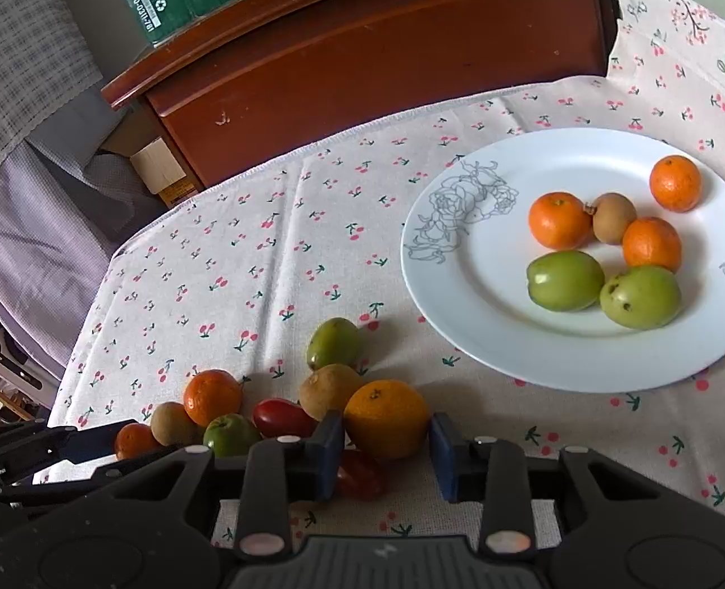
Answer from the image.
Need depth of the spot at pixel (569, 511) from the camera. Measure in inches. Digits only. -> 2.7
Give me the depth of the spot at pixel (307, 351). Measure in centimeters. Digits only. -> 20.3
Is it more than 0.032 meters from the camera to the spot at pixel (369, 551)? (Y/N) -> Y.
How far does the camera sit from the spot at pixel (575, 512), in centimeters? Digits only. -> 6.3
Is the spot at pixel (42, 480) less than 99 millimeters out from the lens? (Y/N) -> N.
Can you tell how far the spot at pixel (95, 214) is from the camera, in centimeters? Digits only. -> 50.5
